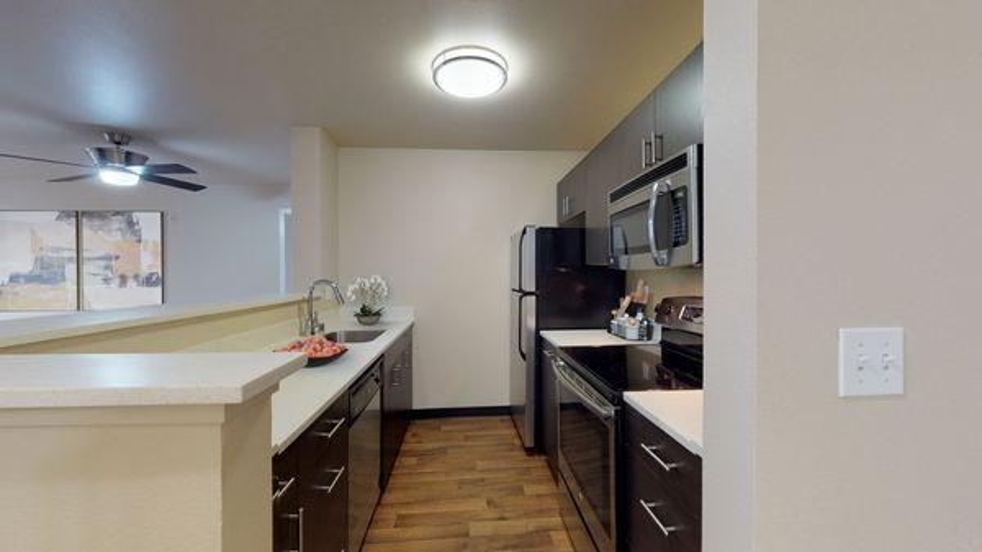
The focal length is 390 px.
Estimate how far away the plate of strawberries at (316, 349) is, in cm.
188.1
